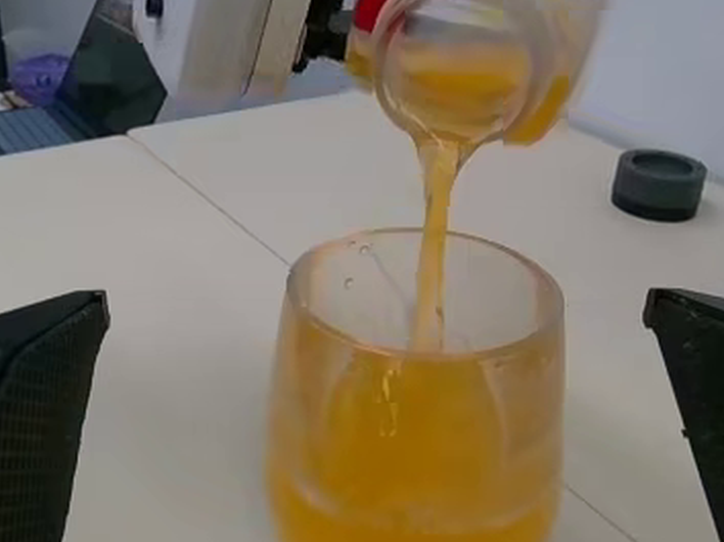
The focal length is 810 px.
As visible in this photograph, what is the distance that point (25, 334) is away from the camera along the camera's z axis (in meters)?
0.077

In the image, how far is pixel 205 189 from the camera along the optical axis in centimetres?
61.7

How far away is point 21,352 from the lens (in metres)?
0.073

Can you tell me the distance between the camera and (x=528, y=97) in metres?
0.182

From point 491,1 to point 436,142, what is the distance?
3.3cm

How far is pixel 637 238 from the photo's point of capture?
582 millimetres

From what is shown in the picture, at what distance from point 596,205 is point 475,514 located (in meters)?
0.478

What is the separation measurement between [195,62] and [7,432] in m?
0.124

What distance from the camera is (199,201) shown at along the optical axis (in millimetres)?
601

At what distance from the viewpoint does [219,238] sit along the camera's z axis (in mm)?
551

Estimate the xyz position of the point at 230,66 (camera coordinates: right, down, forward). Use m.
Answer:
(-0.030, -0.047, 0.180)

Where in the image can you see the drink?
(432,240)

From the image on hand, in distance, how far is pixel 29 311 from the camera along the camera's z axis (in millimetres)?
86

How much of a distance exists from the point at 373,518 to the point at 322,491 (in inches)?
0.50

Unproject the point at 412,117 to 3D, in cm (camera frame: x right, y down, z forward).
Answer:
(1.1, -3.5, 18.3)
